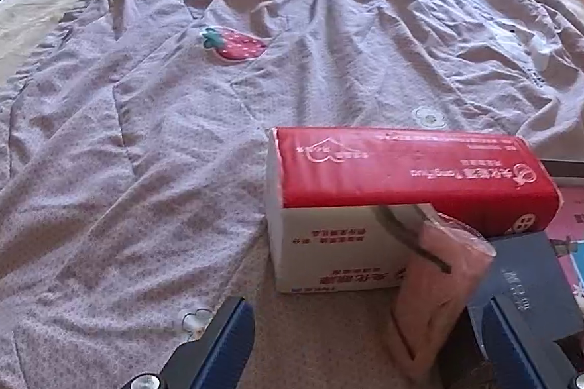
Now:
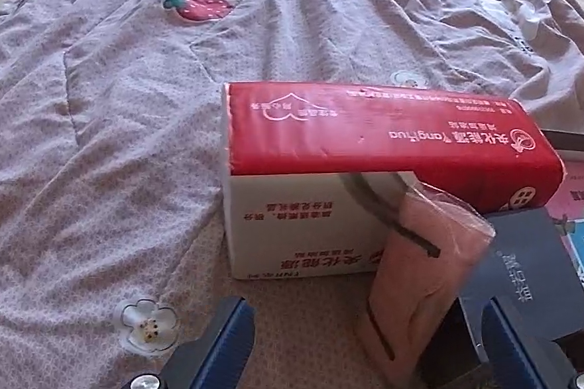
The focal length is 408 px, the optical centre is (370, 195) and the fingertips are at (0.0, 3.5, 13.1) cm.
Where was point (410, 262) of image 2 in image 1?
[427, 278]
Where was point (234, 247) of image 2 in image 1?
[281, 266]
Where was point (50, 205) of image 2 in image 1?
[112, 228]
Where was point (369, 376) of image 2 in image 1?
[393, 374]
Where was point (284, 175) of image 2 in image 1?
[326, 208]
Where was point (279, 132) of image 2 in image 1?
[321, 172]
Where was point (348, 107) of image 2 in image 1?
[376, 150]
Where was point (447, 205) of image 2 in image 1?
[457, 231]
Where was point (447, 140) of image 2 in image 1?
[458, 176]
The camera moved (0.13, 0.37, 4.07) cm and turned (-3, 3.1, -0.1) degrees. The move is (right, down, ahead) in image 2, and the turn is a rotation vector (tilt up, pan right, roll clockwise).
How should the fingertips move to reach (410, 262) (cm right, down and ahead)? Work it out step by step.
Match in image 1: (427, 278)
Lens distortion: small
With the camera's turn undone = (427, 278) rotated by (3, -3.1, 0.1) degrees = (404, 256)
Disparity in x = 404 - 410 = -6 px, too small to triangulate
Depth by eye ≈ 17.0 cm
Right of the camera = (x - centre x) * depth / focal length = (410 - 370) * 17.0 / 408 = 1.7 cm
Down from the camera = (y - centre y) * depth / focal length = (262 - 195) * 17.0 / 408 = 2.8 cm
From the fingertips = (right, down, depth) - fingertips = (1.7, 2.8, 17.0) - (0.0, 3.5, 13.1) = (1.7, -0.7, 3.9) cm
Would the fingertips close on that exact spot? no
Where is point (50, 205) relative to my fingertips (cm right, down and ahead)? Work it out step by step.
Match in image 1: (112, 228)
Lens distortion: too large to triangulate
Depth by eye ≈ 18.4 cm
Right of the camera ≈ -18.8 cm
Down from the camera ≈ 0.6 cm
From the fingertips = (right, down, depth) - fingertips = (-18.8, 0.6, 18.4) - (0.0, 3.5, 13.1) = (-18.8, -2.9, 5.3) cm
Would the fingertips close on that exact spot? no
